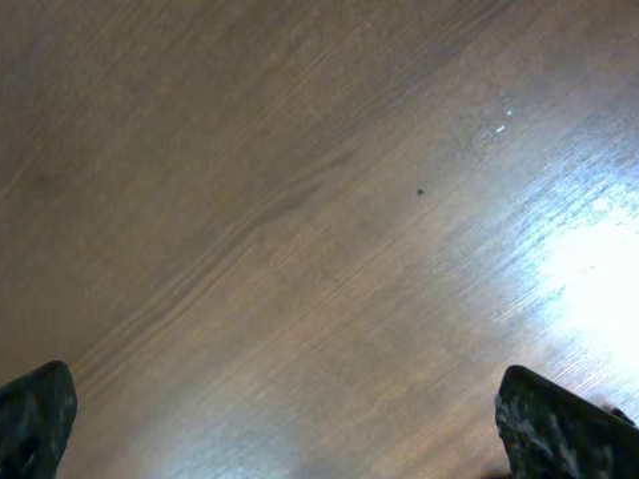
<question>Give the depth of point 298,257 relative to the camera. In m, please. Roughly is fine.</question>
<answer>Looks like 0.36 metres.</answer>
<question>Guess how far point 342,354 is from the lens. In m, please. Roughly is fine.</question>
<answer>Estimated at 0.38 metres.</answer>
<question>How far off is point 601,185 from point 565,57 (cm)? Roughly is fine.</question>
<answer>approx 10 centimetres</answer>
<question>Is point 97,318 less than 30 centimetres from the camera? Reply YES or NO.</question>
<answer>NO.</answer>
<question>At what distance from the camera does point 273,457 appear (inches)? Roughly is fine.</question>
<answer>Looks like 16 inches.</answer>
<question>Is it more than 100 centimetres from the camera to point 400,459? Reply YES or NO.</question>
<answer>NO.</answer>
